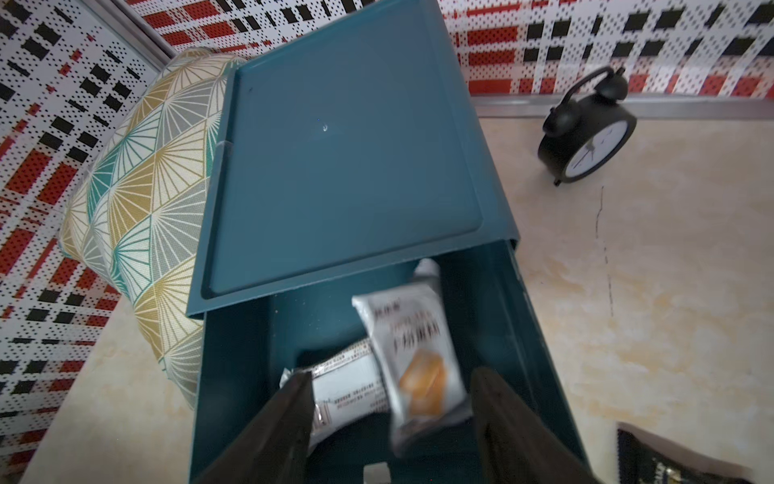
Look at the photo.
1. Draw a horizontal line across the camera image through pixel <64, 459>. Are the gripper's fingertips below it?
No
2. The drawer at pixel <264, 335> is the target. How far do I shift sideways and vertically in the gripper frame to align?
97 mm to the left / 67 mm down
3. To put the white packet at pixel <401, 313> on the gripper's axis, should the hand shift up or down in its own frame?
Down
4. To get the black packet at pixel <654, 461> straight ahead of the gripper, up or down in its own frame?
Down
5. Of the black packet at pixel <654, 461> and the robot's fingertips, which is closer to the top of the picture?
The robot's fingertips
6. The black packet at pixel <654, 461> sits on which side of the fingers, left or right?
Right
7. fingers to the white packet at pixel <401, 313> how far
Around 80 mm
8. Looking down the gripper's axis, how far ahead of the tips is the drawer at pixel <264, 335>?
Around 92 mm
